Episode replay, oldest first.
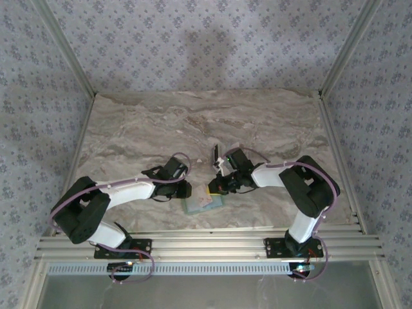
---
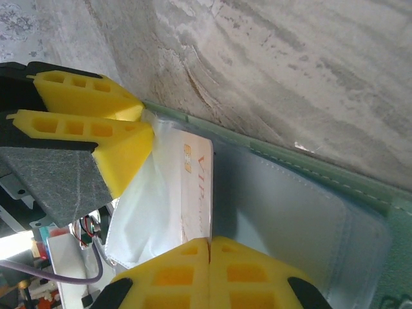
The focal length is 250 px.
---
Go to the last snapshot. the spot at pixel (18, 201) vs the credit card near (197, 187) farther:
the spot at pixel (18, 201)
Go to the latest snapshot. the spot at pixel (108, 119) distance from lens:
5 inches
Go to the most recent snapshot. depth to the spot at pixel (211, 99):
4 inches
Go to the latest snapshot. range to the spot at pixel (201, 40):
4 inches
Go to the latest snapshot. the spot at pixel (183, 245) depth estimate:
3 inches
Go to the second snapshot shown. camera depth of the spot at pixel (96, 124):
5 inches
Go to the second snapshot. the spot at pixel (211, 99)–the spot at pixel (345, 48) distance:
2 inches
